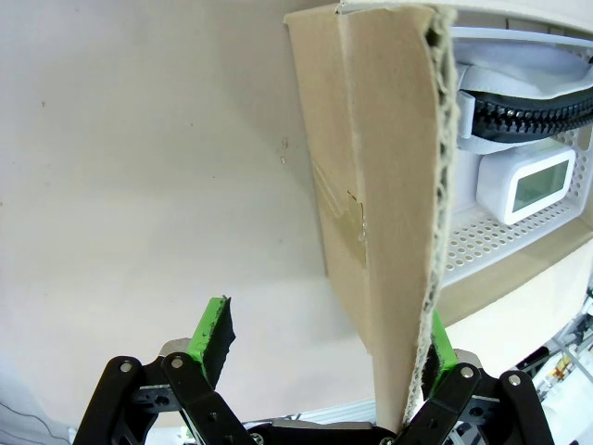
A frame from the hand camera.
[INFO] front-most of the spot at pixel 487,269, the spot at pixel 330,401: spot at pixel 487,269
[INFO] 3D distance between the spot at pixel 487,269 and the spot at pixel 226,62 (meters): 0.297
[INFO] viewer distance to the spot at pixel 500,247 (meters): 0.302
